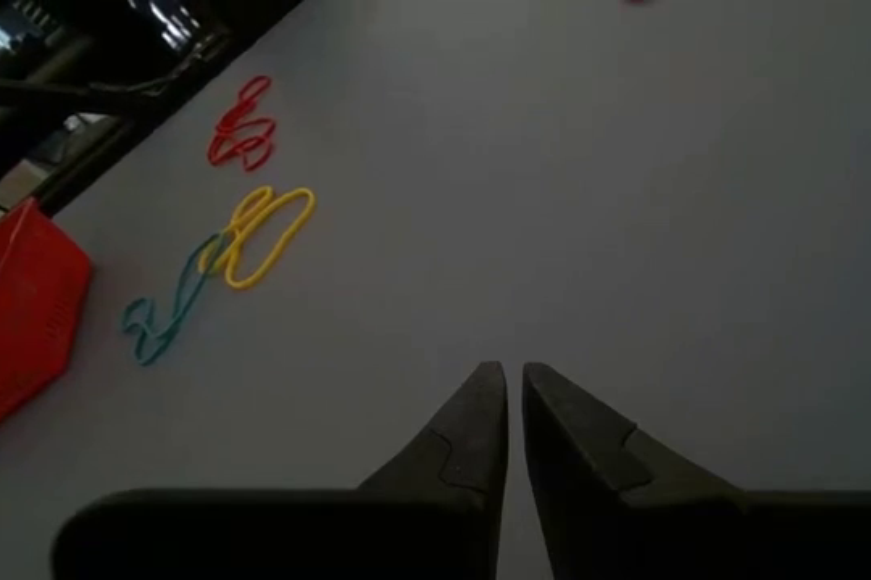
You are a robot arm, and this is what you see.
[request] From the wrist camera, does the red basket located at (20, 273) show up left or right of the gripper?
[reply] left
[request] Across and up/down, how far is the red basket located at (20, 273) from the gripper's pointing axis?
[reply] 0.295 m to the left / 0.048 m down
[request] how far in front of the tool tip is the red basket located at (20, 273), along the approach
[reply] around 0.217 m
